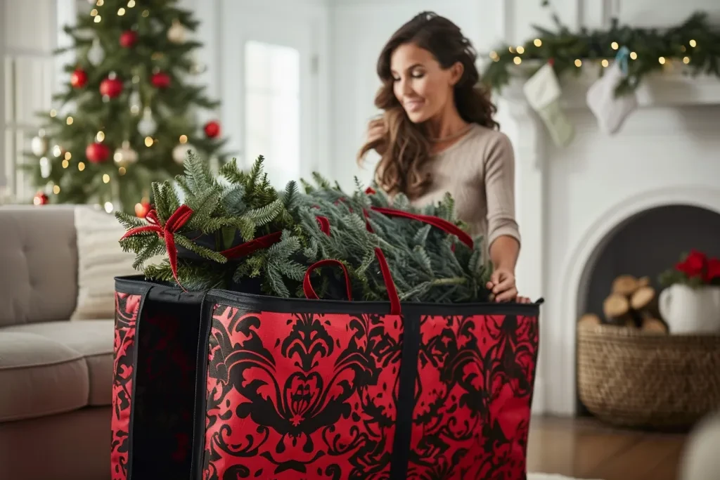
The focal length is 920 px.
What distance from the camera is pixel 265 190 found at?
1490mm

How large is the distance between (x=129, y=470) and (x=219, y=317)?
0.36 metres

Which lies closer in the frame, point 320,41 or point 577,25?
point 577,25

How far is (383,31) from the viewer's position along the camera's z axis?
612 cm

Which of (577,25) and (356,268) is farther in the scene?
(577,25)

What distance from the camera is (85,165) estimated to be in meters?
4.65

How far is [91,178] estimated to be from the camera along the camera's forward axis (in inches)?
182

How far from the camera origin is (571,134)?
423 centimetres

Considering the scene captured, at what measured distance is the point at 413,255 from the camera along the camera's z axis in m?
1.56

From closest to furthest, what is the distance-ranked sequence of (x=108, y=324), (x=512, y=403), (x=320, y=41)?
1. (x=512, y=403)
2. (x=108, y=324)
3. (x=320, y=41)

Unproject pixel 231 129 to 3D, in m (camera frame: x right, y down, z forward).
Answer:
(-0.78, -0.67, 5.59)

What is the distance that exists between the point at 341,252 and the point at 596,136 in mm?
3024

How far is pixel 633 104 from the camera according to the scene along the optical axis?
396 cm

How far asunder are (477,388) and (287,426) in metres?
0.36

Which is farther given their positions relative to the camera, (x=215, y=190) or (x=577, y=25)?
(x=577, y=25)

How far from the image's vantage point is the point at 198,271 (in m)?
1.45

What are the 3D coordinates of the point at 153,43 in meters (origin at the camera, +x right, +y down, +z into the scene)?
(-1.08, -1.03, 4.78)

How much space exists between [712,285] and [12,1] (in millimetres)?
3635

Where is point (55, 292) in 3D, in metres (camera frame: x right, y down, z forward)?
(-1.01, 0.17, 3.04)

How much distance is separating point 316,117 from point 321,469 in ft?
16.3

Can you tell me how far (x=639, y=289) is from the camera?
4273 mm

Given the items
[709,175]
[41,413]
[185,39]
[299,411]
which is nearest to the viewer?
[299,411]

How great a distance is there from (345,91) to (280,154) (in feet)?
2.23
